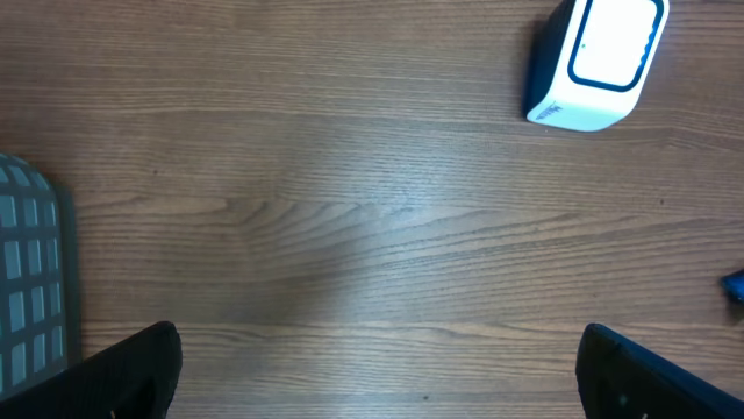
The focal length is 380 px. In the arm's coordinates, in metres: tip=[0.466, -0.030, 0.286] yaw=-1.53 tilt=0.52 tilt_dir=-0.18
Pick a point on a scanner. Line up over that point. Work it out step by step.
Scanner: at (593, 58)
Spot straight below the gripper: (336, 257)
Gap right in the image ≈ 0.229 m
Gap up in the image ≈ 0.188 m
Image right, in the arm's axes = (cos(yaw), sin(yaw)) = (cos(-1.53), sin(-1.53)) = (0.041, -0.999)
Image up, in the arm's axes = (-sin(yaw), cos(yaw)) = (0.999, 0.041)
Move = gap right × image right + gap up × image up = 0.229 × (0.041, -0.999) + 0.188 × (0.999, 0.041) = (0.197, -0.221) m
Target = tip + move = (0.466, -0.030) + (0.197, -0.221) = (0.663, -0.251) m
Length of the move = √(0.197² + (-0.221)²) = 0.296 m
Already lined up (within 0.02 m)? 0.296 ≥ 0.02, so no
